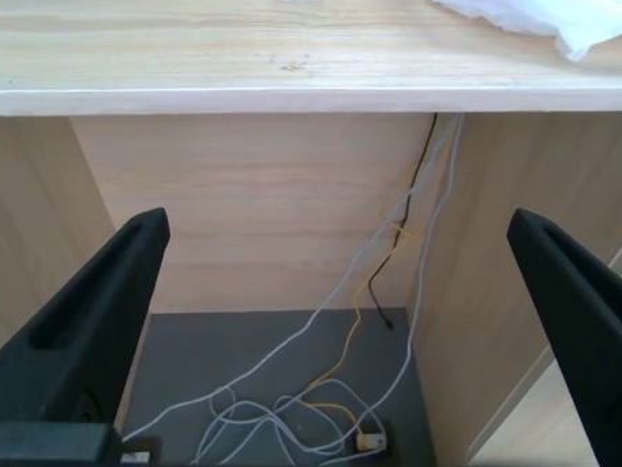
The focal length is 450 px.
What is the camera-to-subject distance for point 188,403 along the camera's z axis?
3.663 feet

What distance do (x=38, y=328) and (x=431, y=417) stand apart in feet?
3.704

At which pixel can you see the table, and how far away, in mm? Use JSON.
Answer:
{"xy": [214, 48], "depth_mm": 350}

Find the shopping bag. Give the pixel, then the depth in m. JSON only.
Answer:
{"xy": [583, 14], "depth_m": 0.307}

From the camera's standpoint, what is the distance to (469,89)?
0.317 m

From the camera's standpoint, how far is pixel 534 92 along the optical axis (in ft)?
1.050

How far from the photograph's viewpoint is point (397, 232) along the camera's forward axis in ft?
3.560

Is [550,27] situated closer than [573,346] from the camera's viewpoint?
No

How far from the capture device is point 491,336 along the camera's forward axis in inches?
29.84

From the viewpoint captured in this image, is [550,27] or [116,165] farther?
[116,165]

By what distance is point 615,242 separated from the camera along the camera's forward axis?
0.471m

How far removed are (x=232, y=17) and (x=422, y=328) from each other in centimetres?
92.8

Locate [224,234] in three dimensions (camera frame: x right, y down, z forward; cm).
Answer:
(-20.8, 0.3, 107.6)

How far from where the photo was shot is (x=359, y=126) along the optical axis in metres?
0.879

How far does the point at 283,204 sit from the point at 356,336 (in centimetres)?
45.2

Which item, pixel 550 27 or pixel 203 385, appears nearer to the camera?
pixel 550 27

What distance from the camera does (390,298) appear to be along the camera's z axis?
1.265 m

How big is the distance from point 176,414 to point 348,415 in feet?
1.392

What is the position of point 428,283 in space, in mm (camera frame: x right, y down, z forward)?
(279, 119, 1065)
